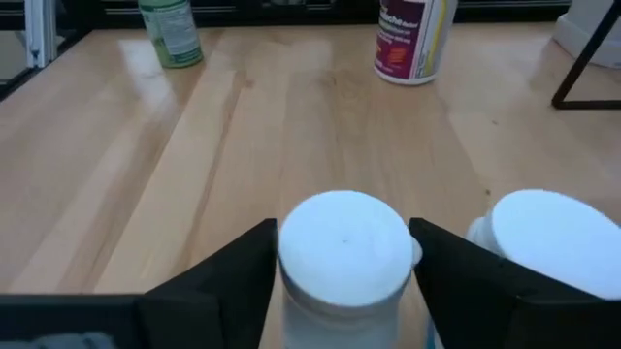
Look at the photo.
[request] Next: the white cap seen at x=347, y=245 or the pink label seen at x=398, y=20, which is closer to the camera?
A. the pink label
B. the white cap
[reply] B.
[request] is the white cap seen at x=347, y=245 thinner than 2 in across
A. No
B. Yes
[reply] B.
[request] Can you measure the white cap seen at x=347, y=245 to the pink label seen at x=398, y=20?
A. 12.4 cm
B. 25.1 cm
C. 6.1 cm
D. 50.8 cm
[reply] B.
